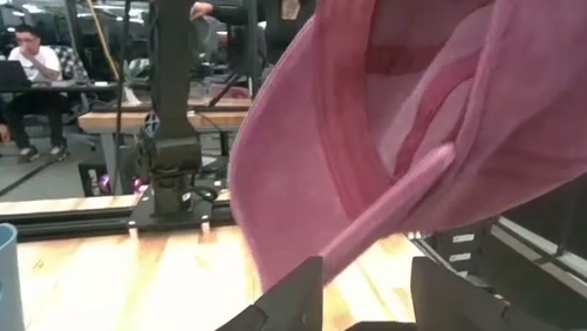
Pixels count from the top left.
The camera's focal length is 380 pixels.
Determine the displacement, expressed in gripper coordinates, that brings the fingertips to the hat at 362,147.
left by 0.001 meters / up by 0.031 meters / forward by 0.030 meters
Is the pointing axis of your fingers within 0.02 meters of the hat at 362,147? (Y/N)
N
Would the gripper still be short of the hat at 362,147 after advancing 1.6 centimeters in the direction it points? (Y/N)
Y
